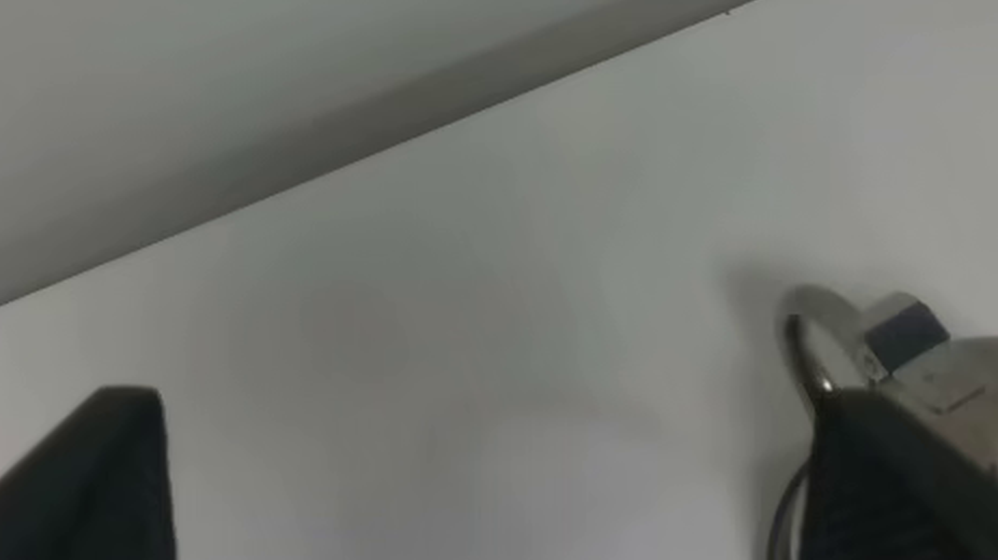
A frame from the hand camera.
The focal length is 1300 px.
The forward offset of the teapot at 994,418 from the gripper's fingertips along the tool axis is 14.2 cm.
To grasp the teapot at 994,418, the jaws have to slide right.
